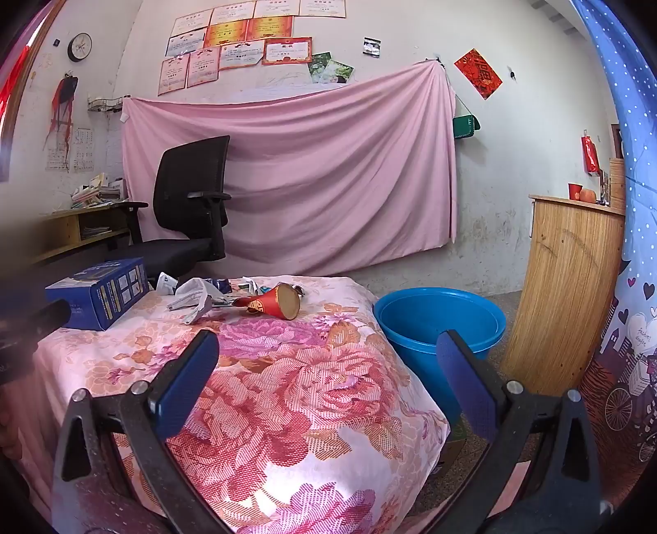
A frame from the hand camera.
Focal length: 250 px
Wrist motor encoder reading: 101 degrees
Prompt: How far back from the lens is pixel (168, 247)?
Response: Roughly 868 millimeters

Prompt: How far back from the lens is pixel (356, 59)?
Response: Roughly 1096 millimeters

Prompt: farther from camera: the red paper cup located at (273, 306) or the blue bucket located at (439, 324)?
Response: The blue bucket

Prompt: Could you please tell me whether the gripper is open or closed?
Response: The gripper is open, with its two jaws spread well apart.

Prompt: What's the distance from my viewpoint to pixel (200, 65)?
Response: Roughly 1018 millimeters

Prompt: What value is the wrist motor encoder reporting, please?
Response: 101 degrees

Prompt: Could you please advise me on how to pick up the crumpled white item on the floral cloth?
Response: Pinch it gently from above and lift slowly, so that it doesn't tear or drag nearby items along.

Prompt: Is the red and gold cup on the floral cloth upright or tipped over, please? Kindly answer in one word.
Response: Tipped

